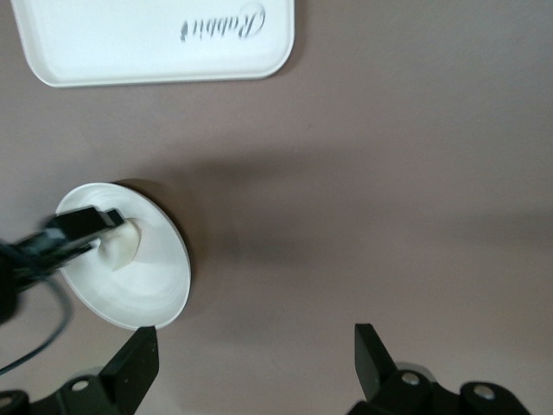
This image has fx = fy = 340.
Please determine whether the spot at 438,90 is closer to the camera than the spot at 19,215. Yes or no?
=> yes
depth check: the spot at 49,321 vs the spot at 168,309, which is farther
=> the spot at 49,321
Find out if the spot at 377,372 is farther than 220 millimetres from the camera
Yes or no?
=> no
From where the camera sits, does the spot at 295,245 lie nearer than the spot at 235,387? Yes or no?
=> yes
